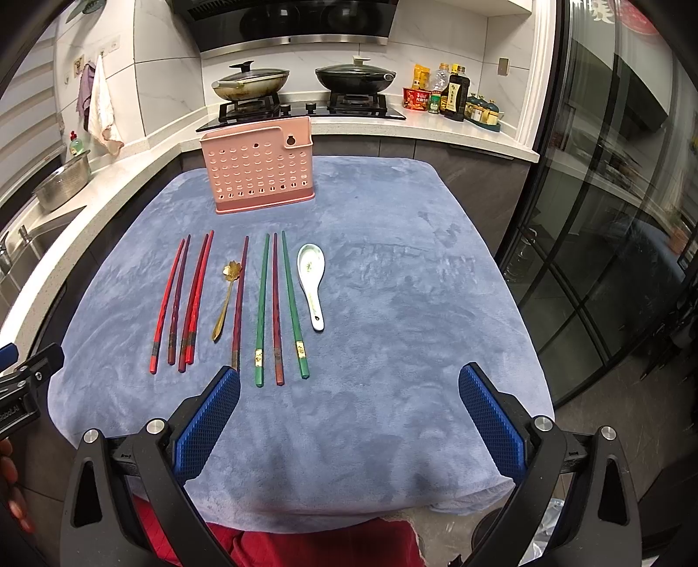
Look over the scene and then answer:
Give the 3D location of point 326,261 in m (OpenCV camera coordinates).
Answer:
(-0.032, -0.043, 0.362)

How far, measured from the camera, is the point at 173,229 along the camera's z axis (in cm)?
41.2

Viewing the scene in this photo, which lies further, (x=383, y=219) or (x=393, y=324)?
(x=383, y=219)

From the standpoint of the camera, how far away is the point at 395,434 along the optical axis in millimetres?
215

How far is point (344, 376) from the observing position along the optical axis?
0.831 feet

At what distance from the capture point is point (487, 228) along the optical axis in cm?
106.4

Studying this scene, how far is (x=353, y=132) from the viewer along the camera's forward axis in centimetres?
73.7

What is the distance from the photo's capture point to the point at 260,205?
1.469ft

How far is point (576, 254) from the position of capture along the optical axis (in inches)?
28.81

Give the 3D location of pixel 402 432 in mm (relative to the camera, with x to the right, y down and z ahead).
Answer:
(46, 124, 215)

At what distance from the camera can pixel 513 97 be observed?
2.615 feet

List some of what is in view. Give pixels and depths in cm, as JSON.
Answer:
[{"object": "sauce bottle", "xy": [455, 97], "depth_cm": 86.6}]

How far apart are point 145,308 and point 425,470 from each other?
1.260 ft

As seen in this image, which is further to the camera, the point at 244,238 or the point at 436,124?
the point at 436,124

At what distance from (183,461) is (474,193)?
3.667ft

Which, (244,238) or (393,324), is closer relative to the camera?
(393,324)

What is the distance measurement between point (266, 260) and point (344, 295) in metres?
0.122

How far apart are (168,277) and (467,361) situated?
1.343 feet
